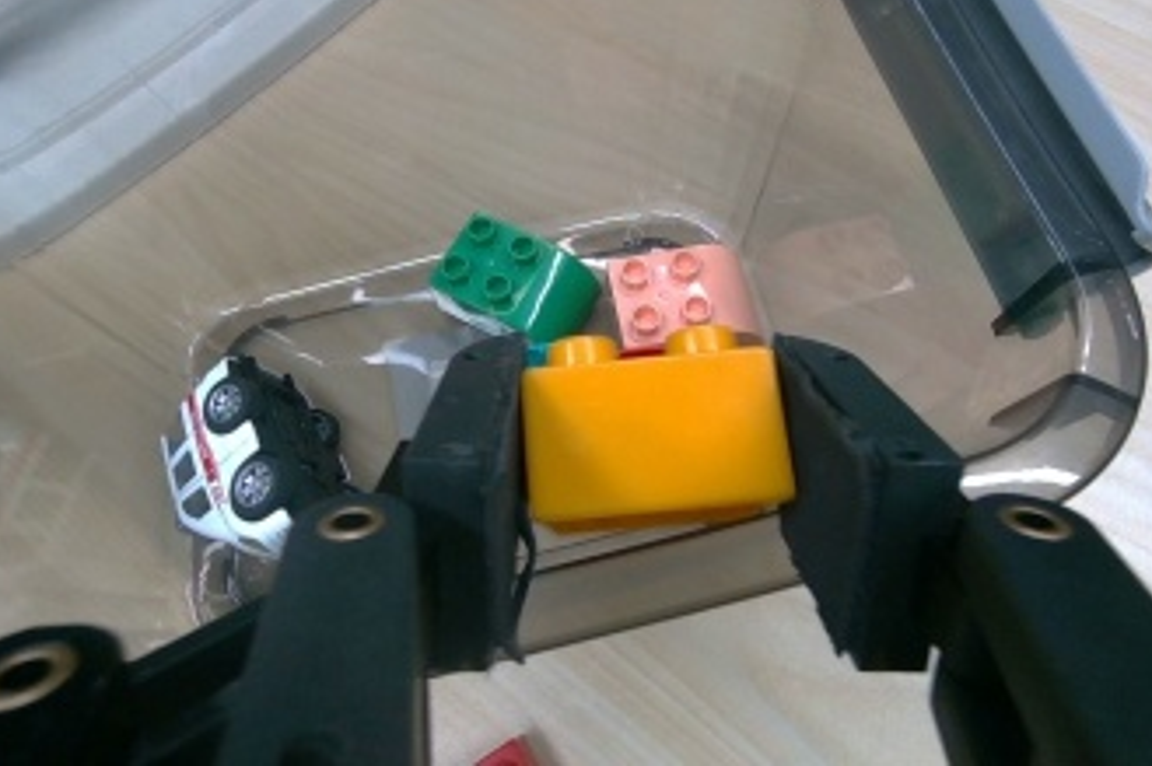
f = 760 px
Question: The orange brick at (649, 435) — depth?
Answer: 9.3cm

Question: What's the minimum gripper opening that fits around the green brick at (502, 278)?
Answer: 2.9cm

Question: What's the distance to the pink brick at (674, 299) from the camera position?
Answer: 23.8cm

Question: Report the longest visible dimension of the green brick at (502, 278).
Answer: 5.1cm

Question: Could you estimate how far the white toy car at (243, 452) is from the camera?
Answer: 20.2cm

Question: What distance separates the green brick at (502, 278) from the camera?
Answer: 24.3cm

